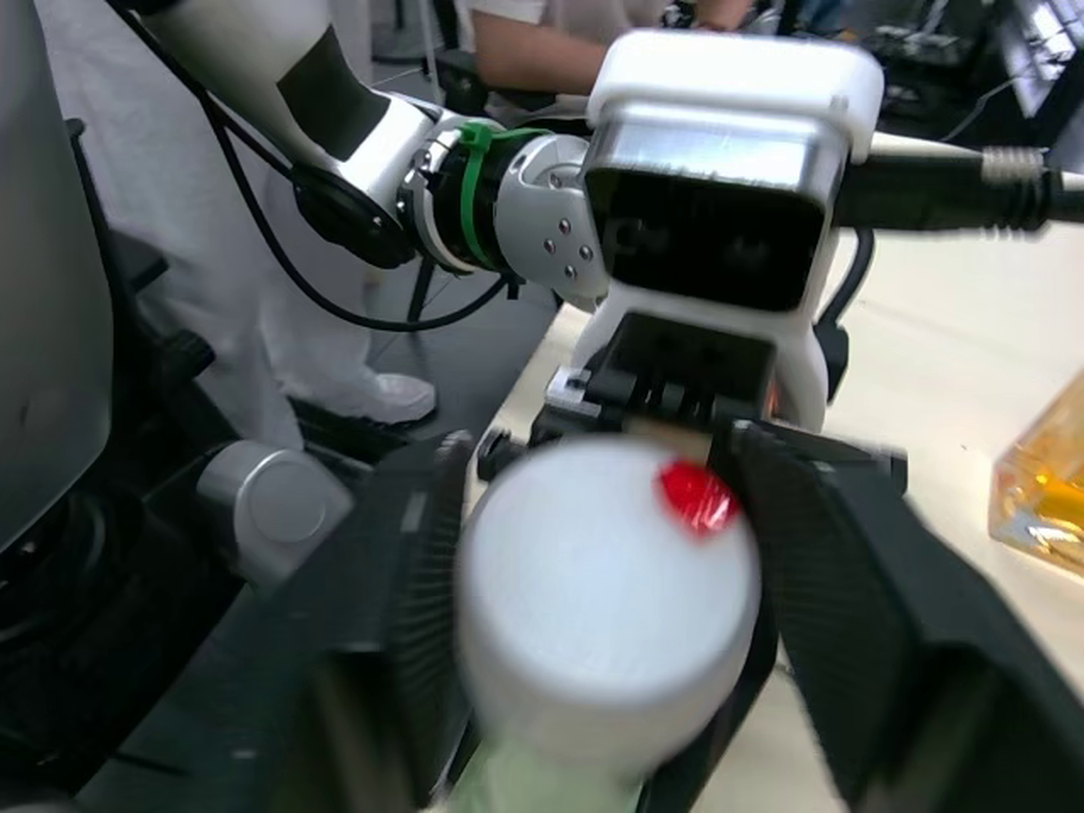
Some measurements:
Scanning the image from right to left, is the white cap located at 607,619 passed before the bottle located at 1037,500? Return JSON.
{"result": "no"}
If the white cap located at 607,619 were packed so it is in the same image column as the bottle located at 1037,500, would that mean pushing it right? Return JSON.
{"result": "yes"}
